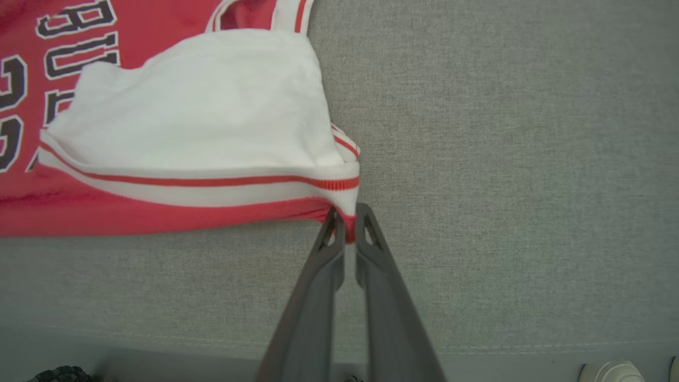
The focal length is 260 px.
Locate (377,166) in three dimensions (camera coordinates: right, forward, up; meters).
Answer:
(0.023, 0.158, 0.014)

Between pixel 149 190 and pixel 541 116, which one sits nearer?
pixel 149 190

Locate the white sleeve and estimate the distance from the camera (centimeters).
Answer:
(201, 100), 12.8 centimeters

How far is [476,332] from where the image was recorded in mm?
151

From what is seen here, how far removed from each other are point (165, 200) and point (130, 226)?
0.036 meters

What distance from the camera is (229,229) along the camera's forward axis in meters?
0.159

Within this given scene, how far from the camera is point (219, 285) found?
6.29 inches

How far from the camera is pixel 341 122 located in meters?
0.161

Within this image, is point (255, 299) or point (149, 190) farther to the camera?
point (255, 299)

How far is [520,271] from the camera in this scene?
0.150 meters

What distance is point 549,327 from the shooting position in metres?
0.148

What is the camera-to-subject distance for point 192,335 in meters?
0.163

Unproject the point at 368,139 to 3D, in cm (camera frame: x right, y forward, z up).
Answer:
(1.8, 16.0, 3.1)

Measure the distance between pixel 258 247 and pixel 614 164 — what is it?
224 millimetres

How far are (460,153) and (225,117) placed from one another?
0.133 meters

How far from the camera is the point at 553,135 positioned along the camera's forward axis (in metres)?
0.158

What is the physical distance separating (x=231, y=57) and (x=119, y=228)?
11.9cm
